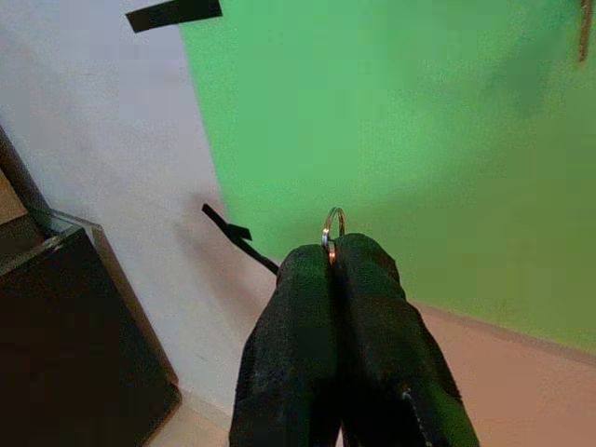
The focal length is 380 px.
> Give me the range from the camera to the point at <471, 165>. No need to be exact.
0.25 meters
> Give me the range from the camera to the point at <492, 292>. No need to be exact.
0.30 meters
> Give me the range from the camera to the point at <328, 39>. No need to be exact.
0.26 meters
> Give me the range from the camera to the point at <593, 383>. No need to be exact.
0.30 meters
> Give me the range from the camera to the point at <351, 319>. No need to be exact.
0.07 meters
